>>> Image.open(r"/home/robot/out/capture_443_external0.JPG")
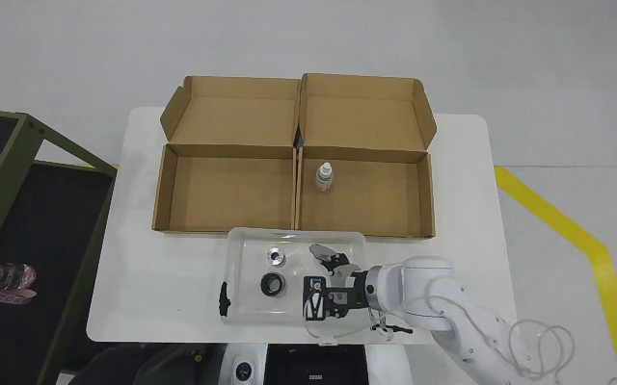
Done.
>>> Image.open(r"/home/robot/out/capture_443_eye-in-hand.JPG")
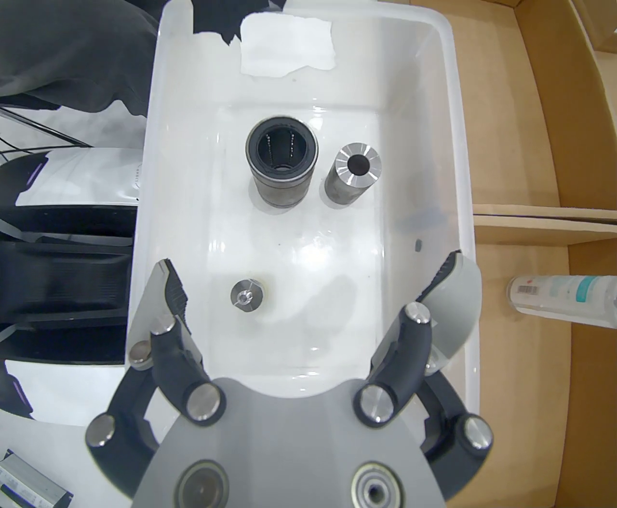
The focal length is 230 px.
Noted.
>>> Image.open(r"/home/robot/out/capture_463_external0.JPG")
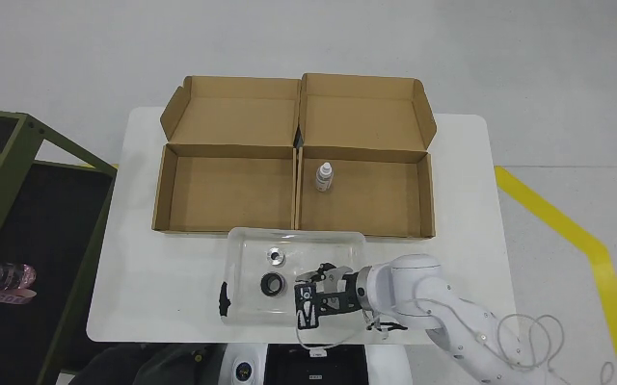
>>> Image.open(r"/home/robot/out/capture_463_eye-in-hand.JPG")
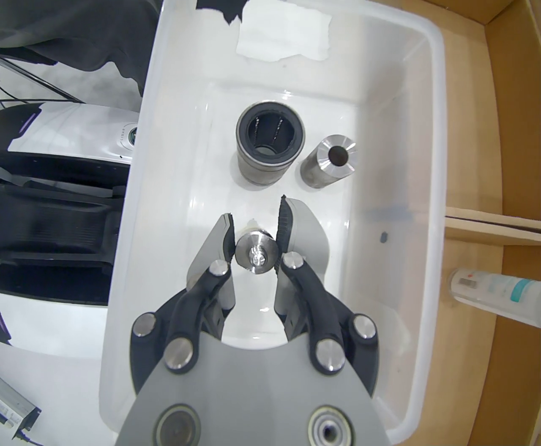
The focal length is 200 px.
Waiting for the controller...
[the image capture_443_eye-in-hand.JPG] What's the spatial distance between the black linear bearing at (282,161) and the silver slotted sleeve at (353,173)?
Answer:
69 mm.
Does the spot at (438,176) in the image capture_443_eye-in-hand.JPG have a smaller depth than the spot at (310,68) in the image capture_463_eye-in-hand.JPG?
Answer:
Yes.
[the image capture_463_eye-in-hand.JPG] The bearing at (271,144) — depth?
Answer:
202 mm.
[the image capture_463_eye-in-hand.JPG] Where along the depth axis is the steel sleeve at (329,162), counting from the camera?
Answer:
169 mm.
